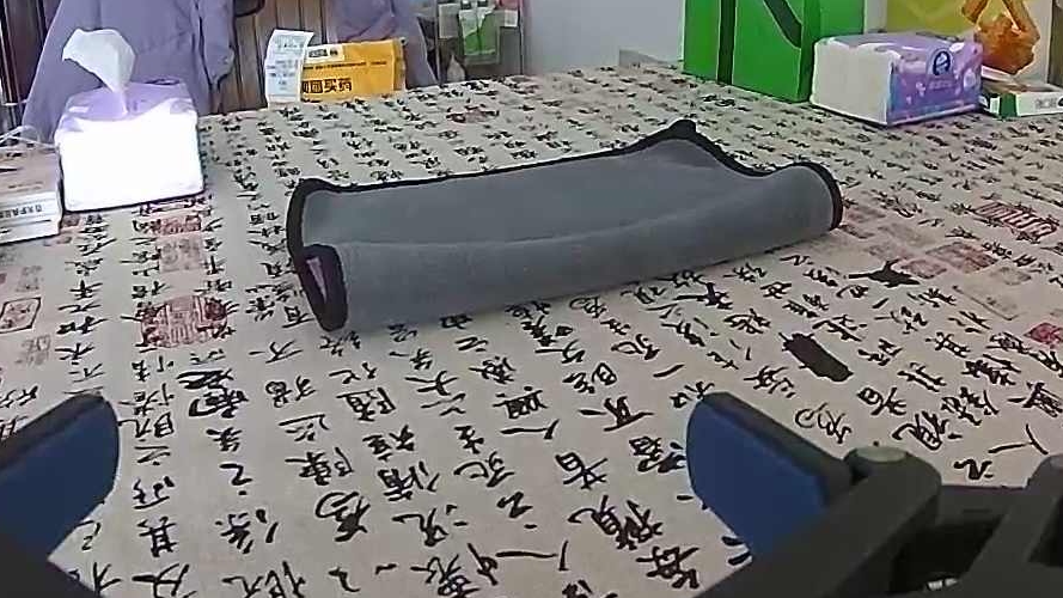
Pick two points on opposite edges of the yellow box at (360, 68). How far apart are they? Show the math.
Physical size: about 12.5 cm
Endpoints: (302, 75), (403, 64)
Size in the image = sqrt((403 - 302)^2 + (75 - 64)^2) = 102 px
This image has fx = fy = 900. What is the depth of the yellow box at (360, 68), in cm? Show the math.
Distance from the camera = focal length * physical size / size in the image = 900 * 12.5 / 102 = 110.3 cm
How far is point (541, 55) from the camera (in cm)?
231.8
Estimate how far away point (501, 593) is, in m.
0.25
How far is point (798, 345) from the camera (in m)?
0.37
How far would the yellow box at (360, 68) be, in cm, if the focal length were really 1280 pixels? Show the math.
Distance from the camera = focal length * physical size / size in the image = 1280 * 12.5 / 102 = 156.9 cm
